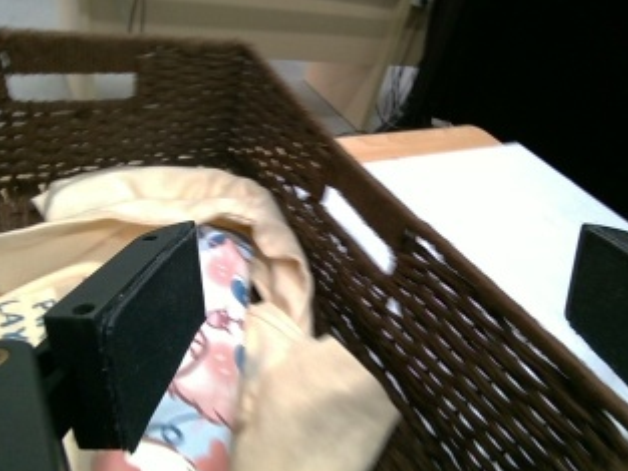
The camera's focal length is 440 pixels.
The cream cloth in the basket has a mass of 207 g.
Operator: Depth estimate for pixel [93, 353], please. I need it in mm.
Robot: 65 millimeters
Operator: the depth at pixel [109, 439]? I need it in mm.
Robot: 69 millimeters
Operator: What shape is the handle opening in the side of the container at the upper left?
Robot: It is a wide, roughly rectangular slot with rounded corners.
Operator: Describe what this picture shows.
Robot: Two black gripper fingers are over a dark brown woven basket holding cream cloth and a colourful patterned item, with a white surface beside it.
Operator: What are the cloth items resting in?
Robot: A dark brown woven basket
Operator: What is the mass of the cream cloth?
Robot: The cream cloth has a mass of 207 g.
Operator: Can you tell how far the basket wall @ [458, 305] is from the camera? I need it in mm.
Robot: 230 millimeters
